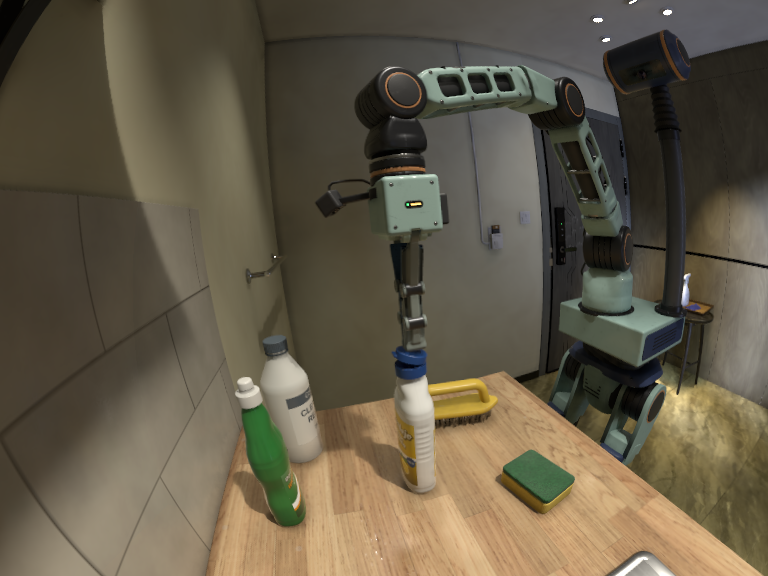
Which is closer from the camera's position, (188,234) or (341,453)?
(188,234)

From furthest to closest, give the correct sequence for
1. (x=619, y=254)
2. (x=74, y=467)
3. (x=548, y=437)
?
(x=619, y=254) > (x=548, y=437) > (x=74, y=467)

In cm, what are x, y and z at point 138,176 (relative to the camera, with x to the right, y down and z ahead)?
(-31.3, -14.2, 30.7)

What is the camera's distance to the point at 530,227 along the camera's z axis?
2.03m

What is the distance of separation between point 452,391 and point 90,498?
54.0 centimetres

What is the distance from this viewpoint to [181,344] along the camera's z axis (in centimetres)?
39.3

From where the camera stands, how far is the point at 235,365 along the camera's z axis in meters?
0.66

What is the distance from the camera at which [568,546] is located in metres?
0.25

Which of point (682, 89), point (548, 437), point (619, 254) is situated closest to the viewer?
point (548, 437)

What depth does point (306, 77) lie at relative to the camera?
1548 millimetres

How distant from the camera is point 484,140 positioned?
1843mm

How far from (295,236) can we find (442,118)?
1.14 meters

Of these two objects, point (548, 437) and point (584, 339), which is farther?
point (584, 339)

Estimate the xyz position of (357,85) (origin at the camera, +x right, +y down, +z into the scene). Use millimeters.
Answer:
(-156, -1191, 1620)

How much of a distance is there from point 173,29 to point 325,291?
1.55 m

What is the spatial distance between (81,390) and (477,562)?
0.44 meters

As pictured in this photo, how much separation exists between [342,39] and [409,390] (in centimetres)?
203.2

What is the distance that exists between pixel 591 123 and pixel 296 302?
2624 mm

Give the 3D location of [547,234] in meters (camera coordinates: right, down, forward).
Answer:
(1.166, -0.382, 2.058)

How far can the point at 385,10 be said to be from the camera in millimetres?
1293

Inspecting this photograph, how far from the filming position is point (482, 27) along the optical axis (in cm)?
146.1

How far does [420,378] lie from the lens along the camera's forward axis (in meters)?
0.38
